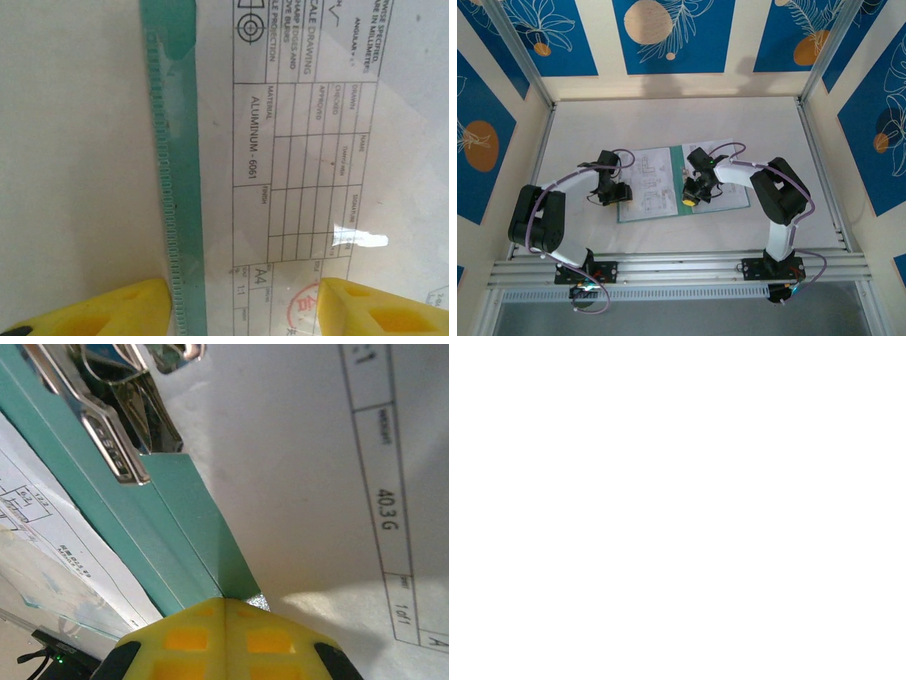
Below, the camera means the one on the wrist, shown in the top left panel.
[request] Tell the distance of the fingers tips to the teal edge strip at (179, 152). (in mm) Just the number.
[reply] 48
